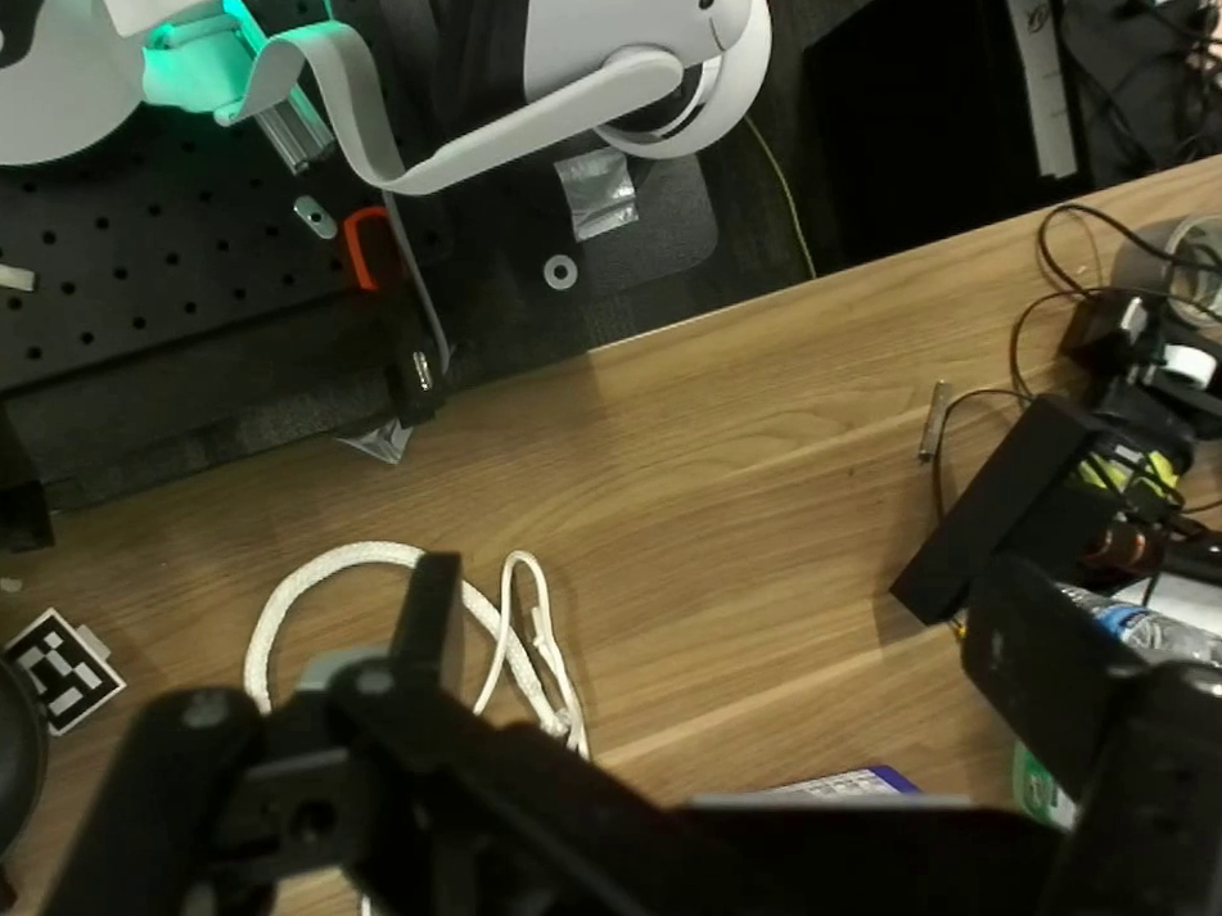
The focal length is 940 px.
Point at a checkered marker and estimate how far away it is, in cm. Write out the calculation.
Location: (54, 650)
Endpoints: (29, 626), (94, 710)
Size in the image = √((94 − 29)² + (710 − 626)²) = 106 px
True size ≈ 6.7 cm
Distance from the camera = focal length × true size / size in the image = 940 × 6.7 / 106 = 59.4 cm
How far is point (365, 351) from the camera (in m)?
0.507
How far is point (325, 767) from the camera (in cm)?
11.1
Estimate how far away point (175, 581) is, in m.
0.621
